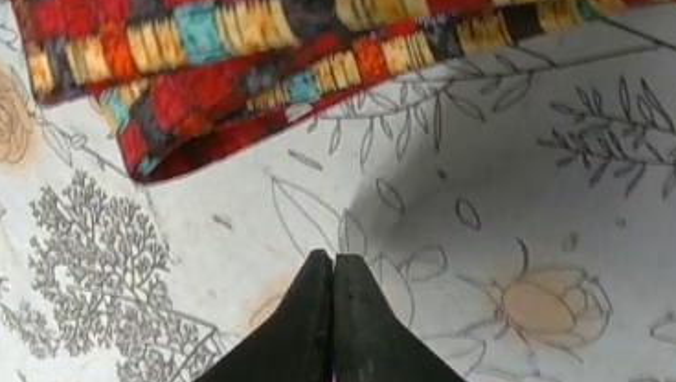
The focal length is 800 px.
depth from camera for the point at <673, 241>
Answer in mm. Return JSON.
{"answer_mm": 126}
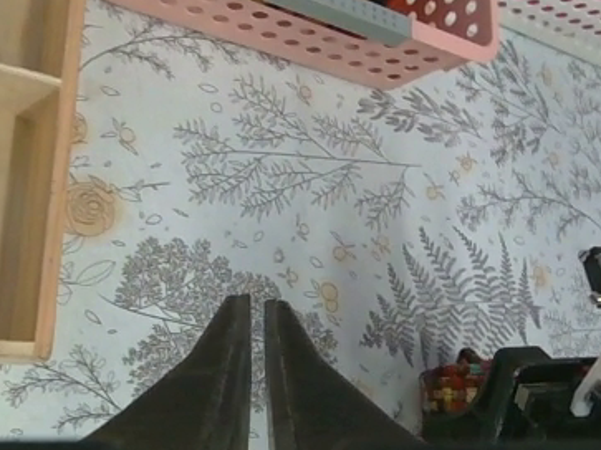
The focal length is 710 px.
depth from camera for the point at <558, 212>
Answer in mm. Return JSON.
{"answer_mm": 528}
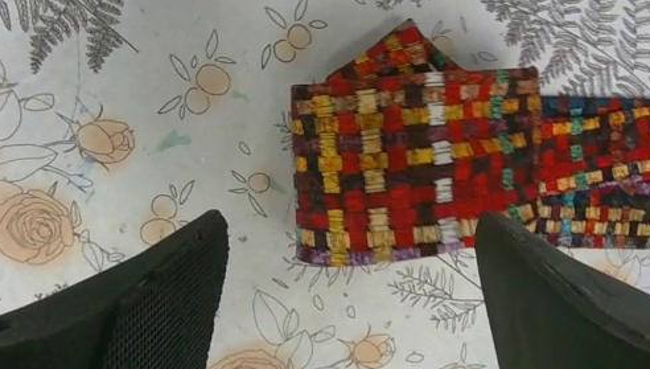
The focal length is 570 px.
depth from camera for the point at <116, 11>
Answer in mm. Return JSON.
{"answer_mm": 202}
